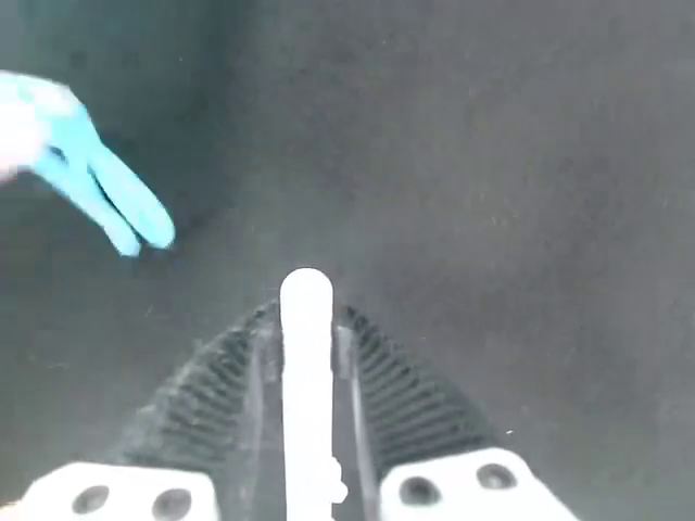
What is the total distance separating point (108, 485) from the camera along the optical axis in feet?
0.242

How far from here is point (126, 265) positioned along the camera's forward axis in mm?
175

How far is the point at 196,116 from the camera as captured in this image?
0.546 ft

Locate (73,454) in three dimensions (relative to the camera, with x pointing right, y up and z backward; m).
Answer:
(-0.102, -0.076, -0.189)

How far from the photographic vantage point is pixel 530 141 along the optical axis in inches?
7.25

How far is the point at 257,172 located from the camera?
0.174 m

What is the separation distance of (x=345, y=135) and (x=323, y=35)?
33mm

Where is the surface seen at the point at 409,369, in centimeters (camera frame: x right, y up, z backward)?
(1.5, -2.6, -11.0)

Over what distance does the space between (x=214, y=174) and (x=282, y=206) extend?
0.026 meters

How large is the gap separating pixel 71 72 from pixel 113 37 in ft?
0.058

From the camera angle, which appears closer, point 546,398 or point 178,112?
point 178,112

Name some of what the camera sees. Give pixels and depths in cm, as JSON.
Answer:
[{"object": "strap", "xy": [109, 202], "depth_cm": 16.6}]

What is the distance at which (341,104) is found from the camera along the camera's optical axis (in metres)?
0.172

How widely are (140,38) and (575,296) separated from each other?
0.186m

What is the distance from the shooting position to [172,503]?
0.074 m

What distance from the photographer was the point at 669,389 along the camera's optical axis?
21.8 cm
